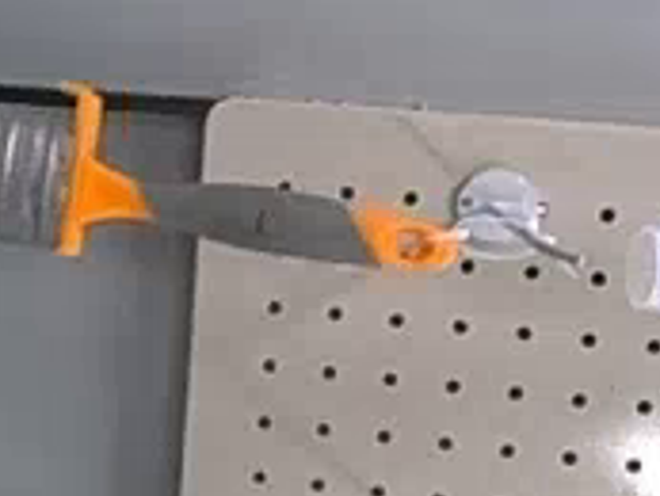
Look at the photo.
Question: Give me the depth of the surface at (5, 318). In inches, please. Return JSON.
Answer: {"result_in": 17.0}

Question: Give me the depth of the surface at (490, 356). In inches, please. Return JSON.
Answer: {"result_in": 15.8}

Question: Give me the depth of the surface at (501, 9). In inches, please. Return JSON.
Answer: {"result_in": 15.9}

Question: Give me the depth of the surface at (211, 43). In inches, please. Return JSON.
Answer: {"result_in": 15.9}

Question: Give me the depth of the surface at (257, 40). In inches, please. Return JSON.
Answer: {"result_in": 15.9}

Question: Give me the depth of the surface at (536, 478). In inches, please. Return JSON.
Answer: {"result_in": 16.2}

